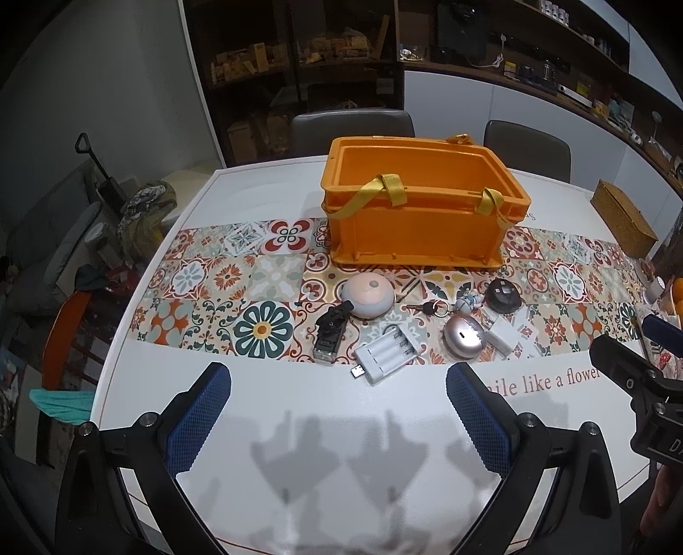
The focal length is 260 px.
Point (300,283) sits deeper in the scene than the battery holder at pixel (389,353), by nine centimetres.
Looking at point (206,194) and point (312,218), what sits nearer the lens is point (312,218).
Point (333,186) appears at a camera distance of thirty centimetres.
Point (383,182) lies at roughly twenty-nine centimetres from the camera.
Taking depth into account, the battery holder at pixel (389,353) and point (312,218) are thirty-one centimetres apart.
